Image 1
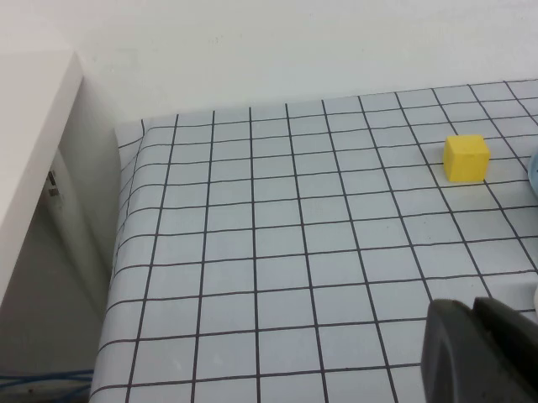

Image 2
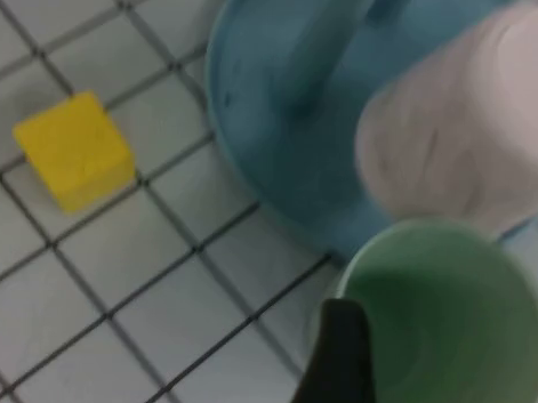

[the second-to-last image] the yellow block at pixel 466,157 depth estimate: 534 millimeters.
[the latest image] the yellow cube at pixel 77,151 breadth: 40 millimeters.
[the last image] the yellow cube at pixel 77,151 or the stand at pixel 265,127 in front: The yellow cube.
